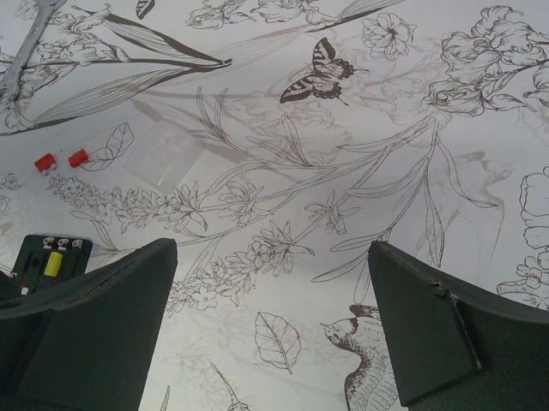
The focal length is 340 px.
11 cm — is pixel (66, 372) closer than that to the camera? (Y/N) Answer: Y
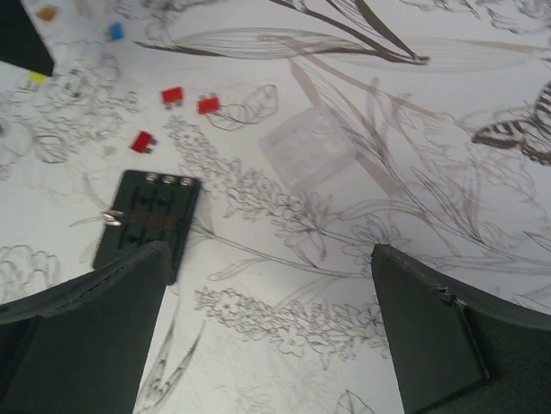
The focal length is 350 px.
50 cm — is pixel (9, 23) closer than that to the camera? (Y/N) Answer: Y
